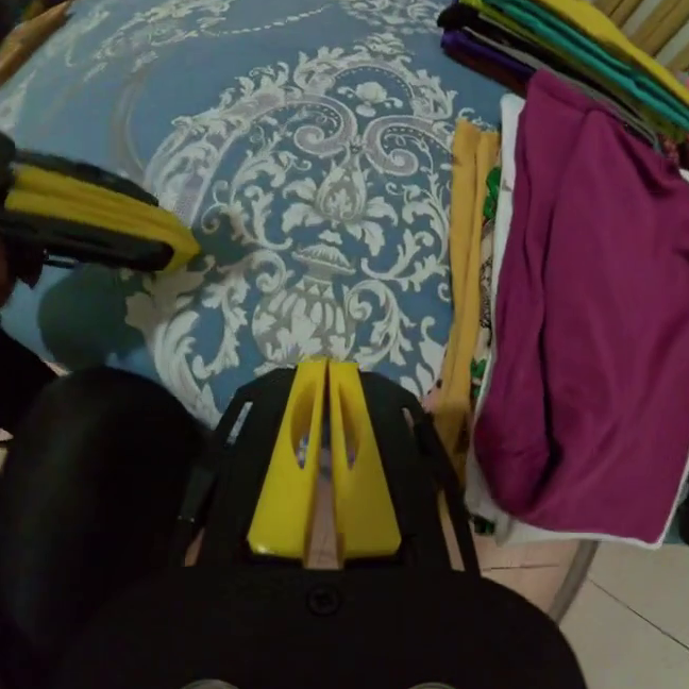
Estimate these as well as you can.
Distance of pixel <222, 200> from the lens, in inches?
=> ~8.9 in
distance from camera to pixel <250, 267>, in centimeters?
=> ~21.6 cm
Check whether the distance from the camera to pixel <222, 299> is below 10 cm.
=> no
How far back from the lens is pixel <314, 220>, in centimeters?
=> ~22.7 cm
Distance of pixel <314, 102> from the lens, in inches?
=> ~10.2 in
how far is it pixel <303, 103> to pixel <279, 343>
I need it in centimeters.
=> ~26.0 cm
